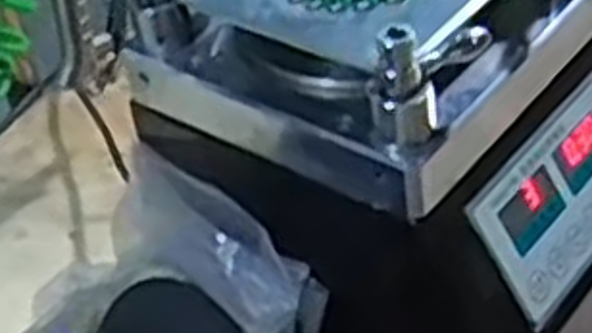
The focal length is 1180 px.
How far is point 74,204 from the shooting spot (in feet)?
3.197

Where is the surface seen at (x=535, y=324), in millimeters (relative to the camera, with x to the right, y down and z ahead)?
(137, 91, 673)

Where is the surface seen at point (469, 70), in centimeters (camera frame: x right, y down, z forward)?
(9.8, -5.4, 65.8)

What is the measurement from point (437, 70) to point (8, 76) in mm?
554

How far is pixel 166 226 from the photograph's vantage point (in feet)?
2.395

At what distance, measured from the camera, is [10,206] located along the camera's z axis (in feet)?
3.234

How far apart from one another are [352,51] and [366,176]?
0.222ft

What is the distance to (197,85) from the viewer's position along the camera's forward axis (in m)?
0.689

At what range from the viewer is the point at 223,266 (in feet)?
2.258

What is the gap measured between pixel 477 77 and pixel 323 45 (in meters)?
0.089

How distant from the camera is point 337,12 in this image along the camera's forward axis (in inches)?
25.81

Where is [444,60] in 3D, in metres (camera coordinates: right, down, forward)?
(0.078, -0.055, 0.611)

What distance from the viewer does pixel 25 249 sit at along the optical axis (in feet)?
3.091

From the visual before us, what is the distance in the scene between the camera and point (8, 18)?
3.438 feet

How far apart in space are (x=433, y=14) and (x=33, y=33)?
1.632 ft

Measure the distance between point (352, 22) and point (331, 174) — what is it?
0.085 m

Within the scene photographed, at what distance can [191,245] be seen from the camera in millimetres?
715
